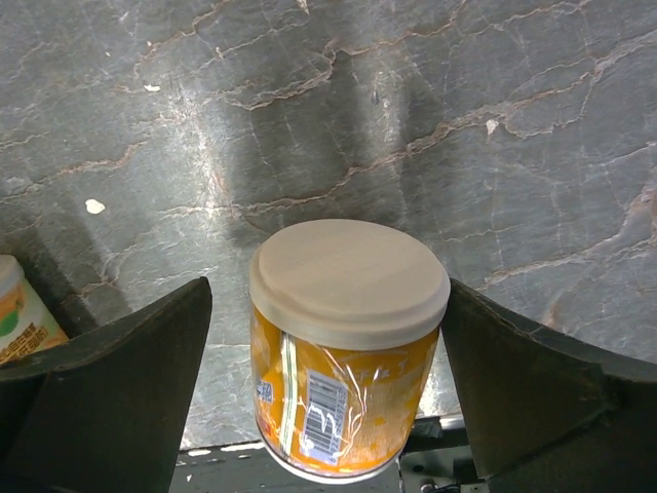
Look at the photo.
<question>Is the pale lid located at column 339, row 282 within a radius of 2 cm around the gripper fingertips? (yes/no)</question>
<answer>No.</answer>
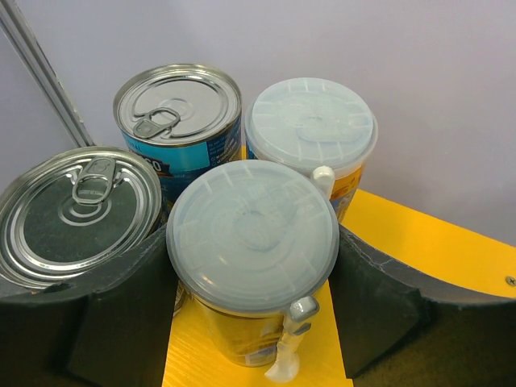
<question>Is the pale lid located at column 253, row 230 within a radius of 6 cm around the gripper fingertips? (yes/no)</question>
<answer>Yes.</answer>
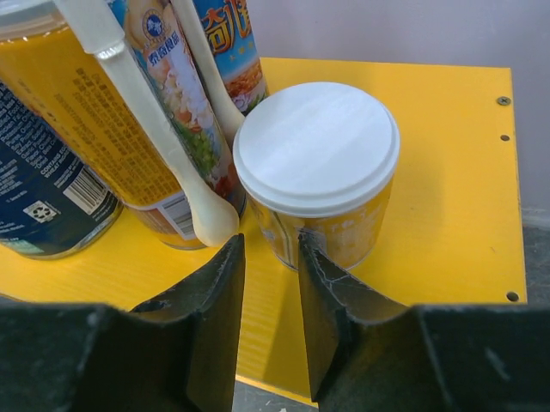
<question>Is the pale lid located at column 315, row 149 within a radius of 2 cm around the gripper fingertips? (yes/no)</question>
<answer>No.</answer>
